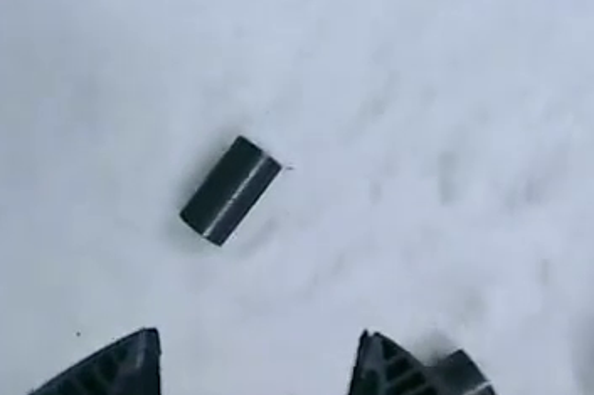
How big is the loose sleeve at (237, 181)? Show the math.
Actual size ≈ 3.4 cm
Edges: (196, 233), (262, 150)
Apparent size = √((262 - 196)² + (233 - 150)²) = 106 px
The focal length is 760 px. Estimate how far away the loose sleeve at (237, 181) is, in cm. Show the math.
Distance from the camera = focal length × actual size / apparent size = 760 × 3.4 / 106 = 24.4 cm
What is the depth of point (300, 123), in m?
0.26
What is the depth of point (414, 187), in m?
0.25
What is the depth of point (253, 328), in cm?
25.6
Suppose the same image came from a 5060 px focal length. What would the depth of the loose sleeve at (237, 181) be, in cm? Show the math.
Distance from the camera = focal length × actual size / apparent size = 5060 × 3.4 / 106 = 162.3 cm
